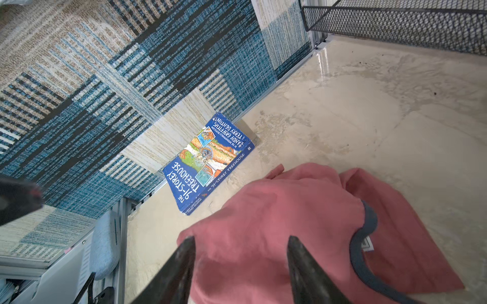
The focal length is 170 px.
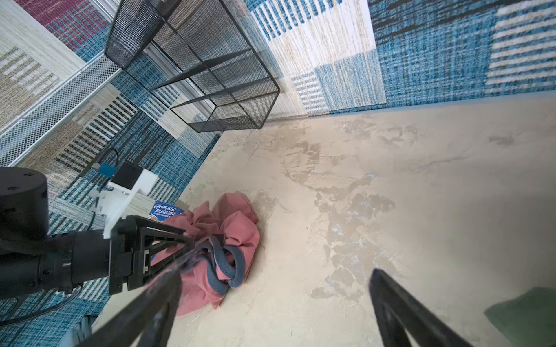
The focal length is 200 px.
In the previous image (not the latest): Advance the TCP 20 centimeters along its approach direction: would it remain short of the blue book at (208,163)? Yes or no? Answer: yes
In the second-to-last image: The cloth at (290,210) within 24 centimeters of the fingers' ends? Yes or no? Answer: yes
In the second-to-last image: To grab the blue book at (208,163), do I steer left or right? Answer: left
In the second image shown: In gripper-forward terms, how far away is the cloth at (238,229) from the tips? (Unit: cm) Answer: 21.7 centimeters
